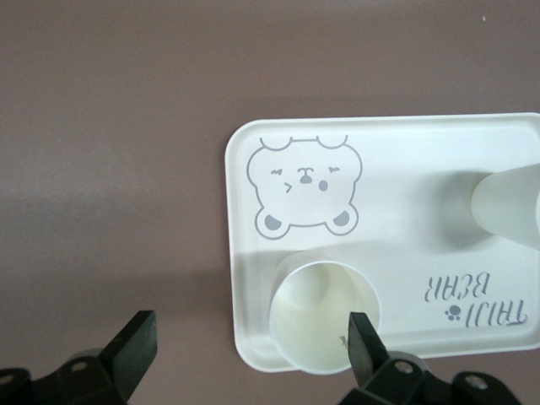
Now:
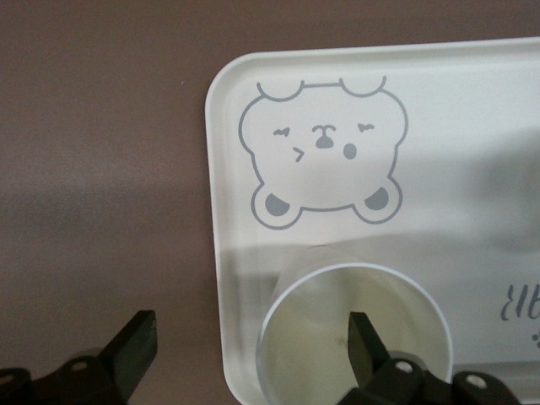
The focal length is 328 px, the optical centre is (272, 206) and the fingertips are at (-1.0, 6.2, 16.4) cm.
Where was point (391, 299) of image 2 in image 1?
[349, 286]
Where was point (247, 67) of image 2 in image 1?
[255, 128]
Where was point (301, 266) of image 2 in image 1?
[290, 265]
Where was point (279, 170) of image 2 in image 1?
[274, 198]
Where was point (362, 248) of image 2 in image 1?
[331, 252]
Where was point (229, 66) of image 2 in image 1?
[244, 127]
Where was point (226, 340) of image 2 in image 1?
[237, 320]
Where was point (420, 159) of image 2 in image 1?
[370, 191]
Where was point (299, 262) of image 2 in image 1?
[288, 263]
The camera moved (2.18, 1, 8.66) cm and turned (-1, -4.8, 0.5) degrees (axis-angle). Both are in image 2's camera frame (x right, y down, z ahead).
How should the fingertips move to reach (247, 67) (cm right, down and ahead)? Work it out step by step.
Match in image 1: (255, 128)
Lens distortion: small
With the camera's turn undone = (255, 128) rotated by (1, 4.8, -0.5) degrees = (282, 122)
Disparity in y = 122 - 67 = 55 px
Pixels from centre = 122 - 206 = -84 px
Depth = (focal length * move down - pixels from centre * move ahead) / disparity = (328 * 1 - (-84) * 8.66) / 55 = (328 - (-727.44)) / 55 = 1055.44 / 55 = 19.2 cm
Right of the camera = (x - centre x) * depth / focal length = (247 - 272) * 19.2 / 328 = -1.5 cm
Down from the camera = (y - centre y) * depth / focal length = (67 - 206) * 19.2 / 328 = -8.1 cm
From the fingertips = (right, down, depth) - fingertips = (-1.5, -8.1, 19.2) - (-1.0, 6.2, 16.4) = (-0.5, -14.3, 2.8) cm
Between the fingers? no
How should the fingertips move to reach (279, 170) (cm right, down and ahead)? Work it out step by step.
Match in image 1: (274, 198)
Lens distortion: small
With the camera's turn undone = (274, 198) rotated by (1, 4.8, -0.5) degrees = (301, 192)
Disparity in x = 301 - 279 = 22 px
Pixels from centre = 301 - 272 = 29 px
Depth = (focal length * move right - pixels from centre * move ahead) / disparity = (328 * 2.18 - 29 * 8.66) / 22 = (715.04 - 251.14) / 22 = 463.9 / 22 = 21.1 cm
Right of the camera = (x - centre x) * depth / focal length = (279 - 272) * 21.1 / 328 = 0.5 cm
Down from the camera = (y - centre y) * depth / focal length = (170 - 206) * 21.1 / 328 = -2.3 cm
From the fingertips = (right, down, depth) - fingertips = (0.5, -2.3, 21.1) - (-1.0, 6.2, 16.4) = (1.5, -8.5, 4.7) cm
Between the fingers? no
